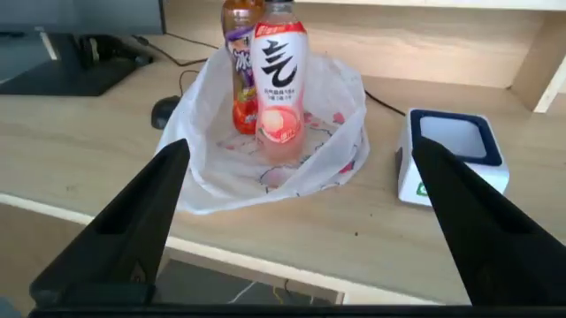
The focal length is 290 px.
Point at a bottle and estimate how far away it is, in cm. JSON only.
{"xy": [279, 43], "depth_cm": 29.0}
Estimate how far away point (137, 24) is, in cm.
56.1
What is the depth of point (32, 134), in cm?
48.3
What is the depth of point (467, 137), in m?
0.330
